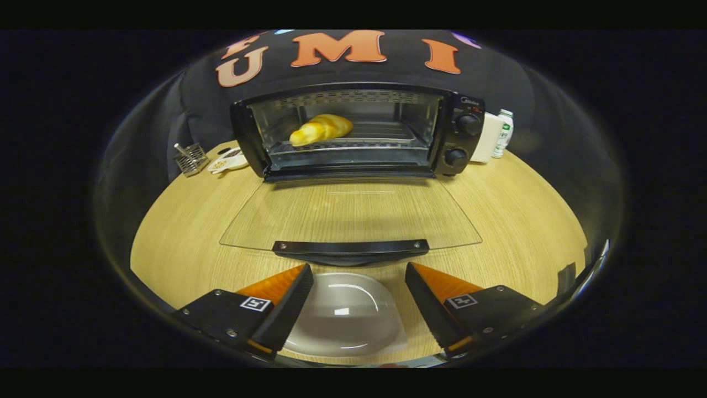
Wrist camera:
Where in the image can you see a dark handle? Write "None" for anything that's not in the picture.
<351, 247>
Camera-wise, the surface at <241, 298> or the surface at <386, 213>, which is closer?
The surface at <241, 298>
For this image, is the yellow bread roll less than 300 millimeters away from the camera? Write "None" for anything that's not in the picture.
Yep
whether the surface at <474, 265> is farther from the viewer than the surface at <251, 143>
Nope
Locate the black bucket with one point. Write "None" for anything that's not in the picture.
None
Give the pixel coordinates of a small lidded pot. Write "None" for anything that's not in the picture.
None
